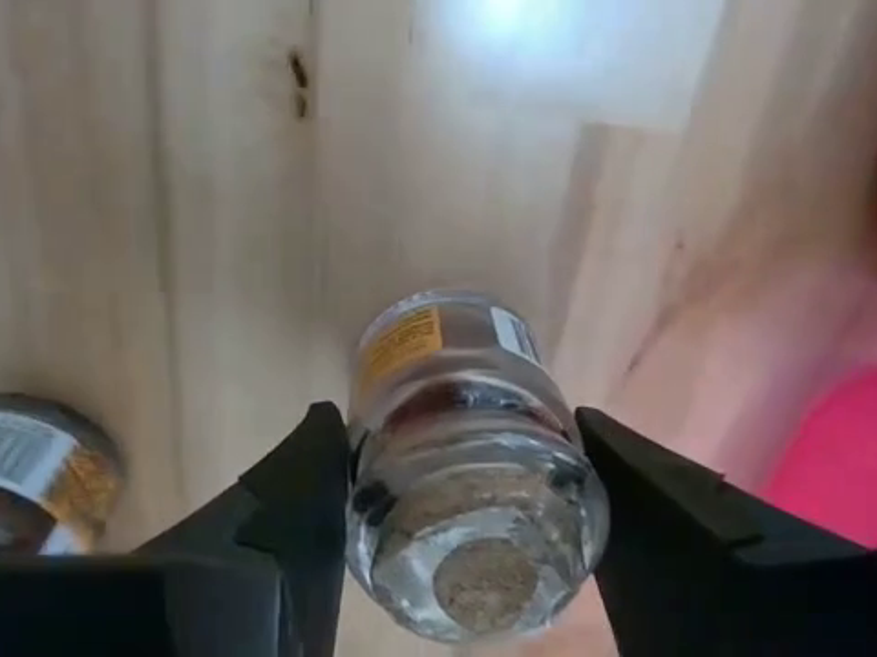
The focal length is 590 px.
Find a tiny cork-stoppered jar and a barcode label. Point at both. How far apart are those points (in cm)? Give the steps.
Tiny cork-stoppered jar: at (477, 500), depth ≈ 7.4 cm
Barcode label: at (514, 336), depth ≈ 10.7 cm
Offset across the image ≈ 2.3 cm
Depth offset = 10.7 − 7.4 = 3.3 cm
Total distance = √(offset across the image² + depth offset²) = √(2.3² + 3.3²) = 4.0 cm
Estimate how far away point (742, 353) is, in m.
0.141
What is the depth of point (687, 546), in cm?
6.6
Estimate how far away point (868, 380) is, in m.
0.143
